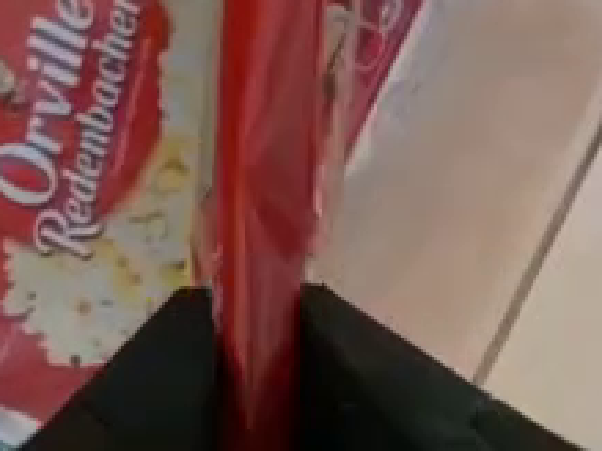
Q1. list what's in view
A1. A red plastic packet between dark gripper fingers, red Orville Redenbacher packaging with popcorn pictured on it, and a light tiled surface.

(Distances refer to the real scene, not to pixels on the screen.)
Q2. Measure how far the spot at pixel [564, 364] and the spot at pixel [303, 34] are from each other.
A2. 7.5 in.

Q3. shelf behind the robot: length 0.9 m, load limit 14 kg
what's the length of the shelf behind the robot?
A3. The shelf is 0.9 m long.

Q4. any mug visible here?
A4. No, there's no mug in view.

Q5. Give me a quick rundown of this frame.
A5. Close-up wrist view of a dark two-fingered gripper with a shiny red plastic packet between its fingers. Red branded packaging with a popcorn picture fills the left side, and a pale tiled surface with a dark seam is on the right. The image is a bit blurry.

